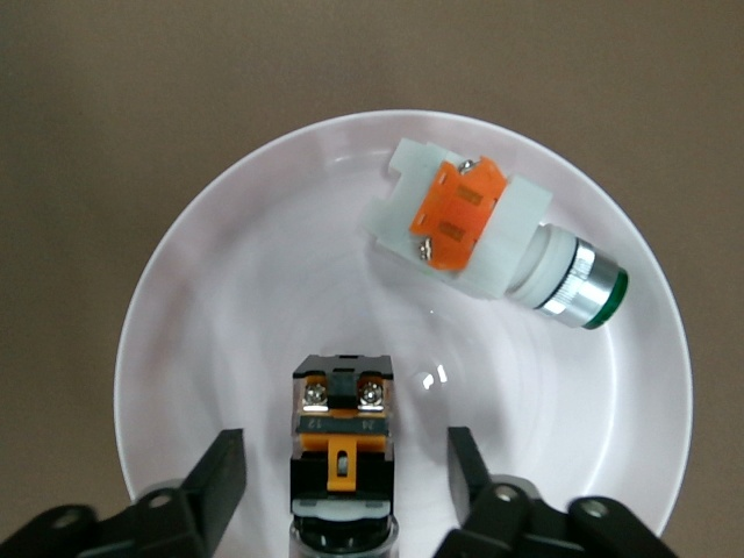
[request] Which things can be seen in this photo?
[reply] A white plate holding a push-button switch with an orange part and a green end, another black and orange switch-like component, and two black gripper fingers, all over a brown surface.
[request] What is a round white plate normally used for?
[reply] Serving or holding food
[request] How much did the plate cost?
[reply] The photo can't show that
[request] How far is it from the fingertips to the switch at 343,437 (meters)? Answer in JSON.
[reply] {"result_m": 0.039}
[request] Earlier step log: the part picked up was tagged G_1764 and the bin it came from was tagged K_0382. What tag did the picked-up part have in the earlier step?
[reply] G_1764
